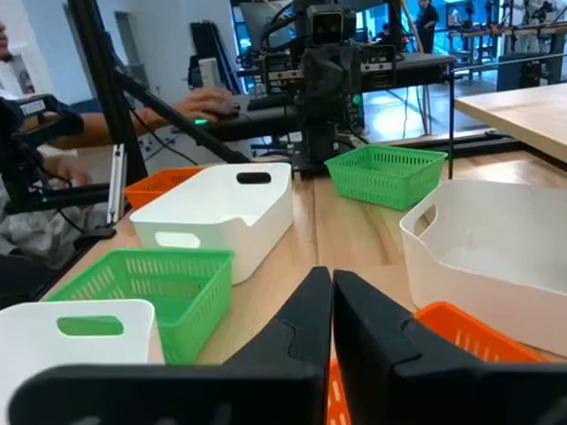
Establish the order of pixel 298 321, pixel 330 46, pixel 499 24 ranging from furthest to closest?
pixel 499 24 → pixel 330 46 → pixel 298 321

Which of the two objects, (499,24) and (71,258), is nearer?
(71,258)

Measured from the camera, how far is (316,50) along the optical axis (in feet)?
1.704

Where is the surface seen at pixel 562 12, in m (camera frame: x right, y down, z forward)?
(2.156, -1.542, 2.937)

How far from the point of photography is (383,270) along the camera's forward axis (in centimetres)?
42.2

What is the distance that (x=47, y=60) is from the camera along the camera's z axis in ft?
11.255

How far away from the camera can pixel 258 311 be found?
15.42 inches

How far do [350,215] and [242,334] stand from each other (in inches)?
10.21

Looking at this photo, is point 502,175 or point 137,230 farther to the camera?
point 502,175

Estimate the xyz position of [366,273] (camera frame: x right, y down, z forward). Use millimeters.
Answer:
(89, 66, 420)

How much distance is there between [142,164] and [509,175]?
65.6 centimetres

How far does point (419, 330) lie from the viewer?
68 mm

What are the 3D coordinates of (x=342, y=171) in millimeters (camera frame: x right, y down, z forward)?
(91, -62, 602)

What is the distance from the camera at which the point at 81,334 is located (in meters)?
0.312

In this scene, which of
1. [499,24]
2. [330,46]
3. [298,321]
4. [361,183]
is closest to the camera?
[298,321]

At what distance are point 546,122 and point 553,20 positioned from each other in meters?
3.668

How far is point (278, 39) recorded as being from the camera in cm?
62.0

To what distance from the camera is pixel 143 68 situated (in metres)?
3.879

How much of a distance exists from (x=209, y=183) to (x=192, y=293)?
0.732 feet

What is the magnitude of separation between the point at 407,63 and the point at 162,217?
0.836 metres

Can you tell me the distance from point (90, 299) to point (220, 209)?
0.784 ft

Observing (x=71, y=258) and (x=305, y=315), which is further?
(x=71, y=258)

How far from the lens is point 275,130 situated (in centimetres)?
106.3
